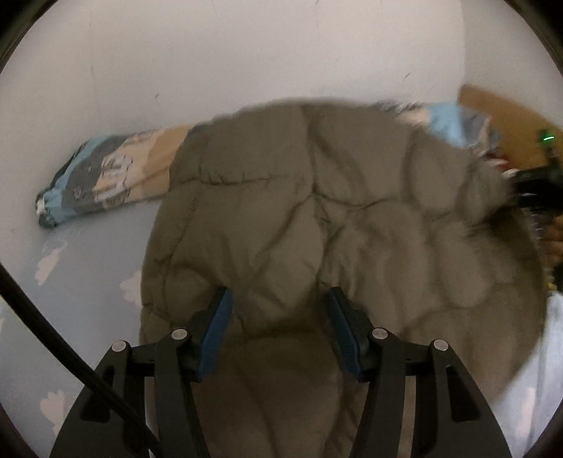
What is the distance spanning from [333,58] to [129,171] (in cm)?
88.6

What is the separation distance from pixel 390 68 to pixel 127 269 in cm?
121.1

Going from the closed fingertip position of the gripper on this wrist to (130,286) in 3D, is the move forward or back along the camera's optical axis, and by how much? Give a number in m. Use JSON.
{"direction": "forward", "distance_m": 0.163}

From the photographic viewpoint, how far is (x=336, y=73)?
716 millimetres

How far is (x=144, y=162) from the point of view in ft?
1.55

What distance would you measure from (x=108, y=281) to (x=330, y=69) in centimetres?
104.1

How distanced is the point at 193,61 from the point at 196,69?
0.144 feet

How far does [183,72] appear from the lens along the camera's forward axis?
25.76 inches

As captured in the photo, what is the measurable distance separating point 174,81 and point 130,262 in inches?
31.97

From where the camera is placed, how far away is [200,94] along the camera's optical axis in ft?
2.42

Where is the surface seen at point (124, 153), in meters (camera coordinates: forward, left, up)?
(0.511, 0.485, 0.258)

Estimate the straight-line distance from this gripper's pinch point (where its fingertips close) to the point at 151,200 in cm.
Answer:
52.5

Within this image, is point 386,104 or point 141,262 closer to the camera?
point 141,262

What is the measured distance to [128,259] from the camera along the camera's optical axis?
342 mm

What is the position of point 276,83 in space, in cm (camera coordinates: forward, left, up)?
(74.3, 1.4, 64.0)

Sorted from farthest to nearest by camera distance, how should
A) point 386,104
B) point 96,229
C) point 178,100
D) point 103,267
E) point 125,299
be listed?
point 178,100 → point 386,104 → point 96,229 → point 103,267 → point 125,299

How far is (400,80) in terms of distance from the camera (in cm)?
71.3

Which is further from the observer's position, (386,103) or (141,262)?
(386,103)

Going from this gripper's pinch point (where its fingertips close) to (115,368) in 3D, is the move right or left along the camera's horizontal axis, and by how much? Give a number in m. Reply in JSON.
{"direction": "left", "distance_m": 0.057}

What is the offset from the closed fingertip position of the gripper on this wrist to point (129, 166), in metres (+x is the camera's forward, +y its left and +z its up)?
(0.348, 0.420, 0.233)

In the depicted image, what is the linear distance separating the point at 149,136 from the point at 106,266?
0.50m

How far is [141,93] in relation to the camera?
2.208 feet

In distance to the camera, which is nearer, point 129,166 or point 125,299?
point 125,299

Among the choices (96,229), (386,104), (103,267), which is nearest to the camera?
(103,267)

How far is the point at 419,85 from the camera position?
2.354 feet

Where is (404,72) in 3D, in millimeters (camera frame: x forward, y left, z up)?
(683, -599, 786)

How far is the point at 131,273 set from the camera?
315 millimetres
